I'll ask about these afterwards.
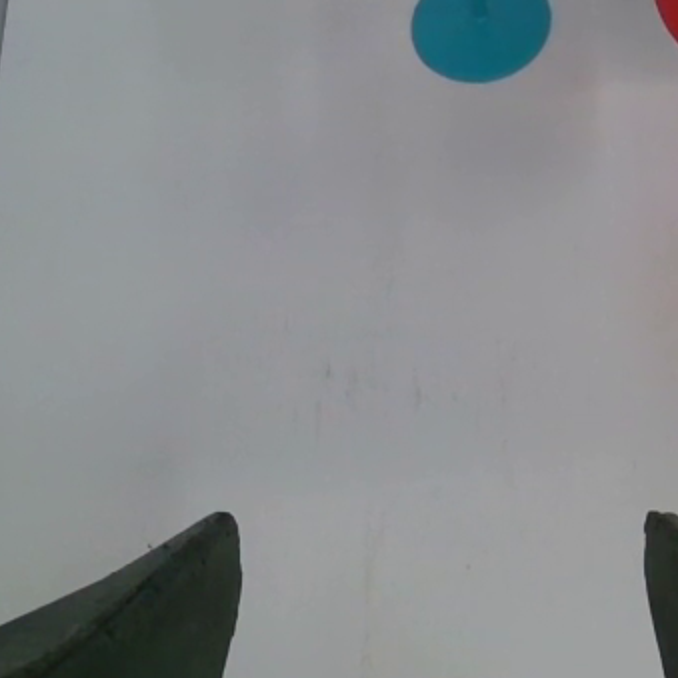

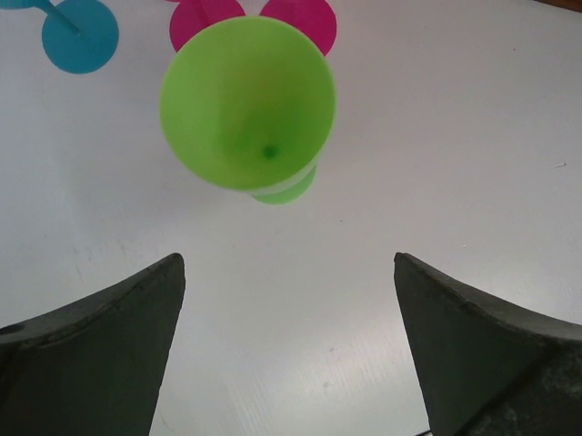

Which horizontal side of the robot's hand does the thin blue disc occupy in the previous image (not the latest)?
Right.

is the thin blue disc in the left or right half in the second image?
Left.

